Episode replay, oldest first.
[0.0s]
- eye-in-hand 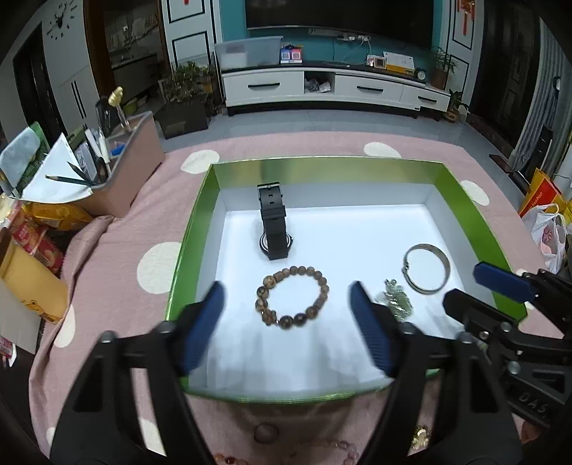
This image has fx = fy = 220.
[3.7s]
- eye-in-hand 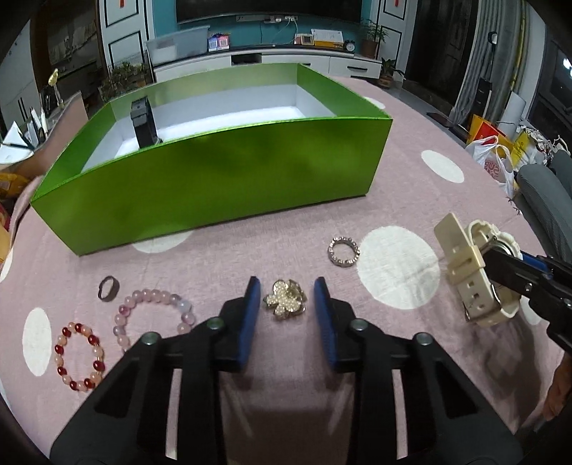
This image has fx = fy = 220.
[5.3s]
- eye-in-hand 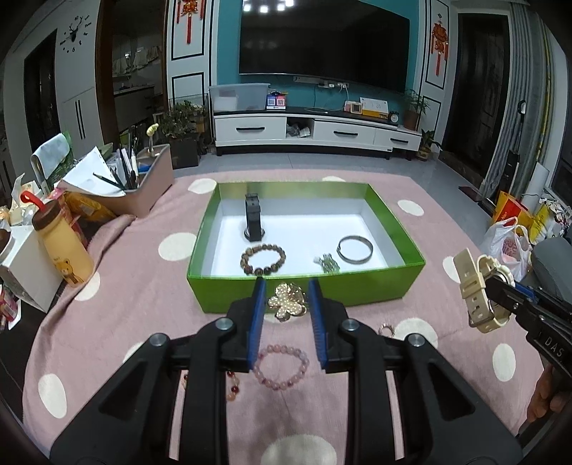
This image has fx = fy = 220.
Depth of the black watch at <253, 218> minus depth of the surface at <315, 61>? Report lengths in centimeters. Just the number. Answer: -124.4
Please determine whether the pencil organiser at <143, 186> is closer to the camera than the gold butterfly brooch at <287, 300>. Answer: no
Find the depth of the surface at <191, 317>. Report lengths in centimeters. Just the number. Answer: 24.0
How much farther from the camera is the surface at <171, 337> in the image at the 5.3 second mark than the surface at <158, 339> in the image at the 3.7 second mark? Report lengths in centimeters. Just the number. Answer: 14.9
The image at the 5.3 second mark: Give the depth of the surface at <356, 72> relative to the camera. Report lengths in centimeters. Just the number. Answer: 165.0
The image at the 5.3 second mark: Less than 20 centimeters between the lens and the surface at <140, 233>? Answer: no
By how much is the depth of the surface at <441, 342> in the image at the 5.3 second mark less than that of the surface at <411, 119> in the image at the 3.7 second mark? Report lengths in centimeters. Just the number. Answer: 10.9
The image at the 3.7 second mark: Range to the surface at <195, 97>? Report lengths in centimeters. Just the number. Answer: 24.2
